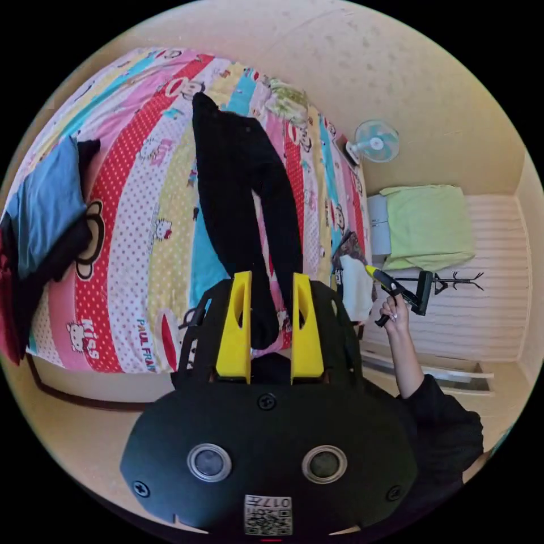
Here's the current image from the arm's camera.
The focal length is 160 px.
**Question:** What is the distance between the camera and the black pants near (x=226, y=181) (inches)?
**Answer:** 13.4 in, roughly.

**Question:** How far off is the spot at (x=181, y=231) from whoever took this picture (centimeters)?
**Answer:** 30.6 cm from the camera.

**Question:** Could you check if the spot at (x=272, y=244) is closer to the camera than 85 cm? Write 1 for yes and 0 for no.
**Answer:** 1

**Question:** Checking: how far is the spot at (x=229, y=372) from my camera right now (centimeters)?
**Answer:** Somewhere near 6.1 cm.

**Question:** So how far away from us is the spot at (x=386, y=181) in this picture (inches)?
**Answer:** It's roughly 46.1 in from the lens.

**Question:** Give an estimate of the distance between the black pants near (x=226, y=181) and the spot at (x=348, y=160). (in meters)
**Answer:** Somewhere around 0.905 m.

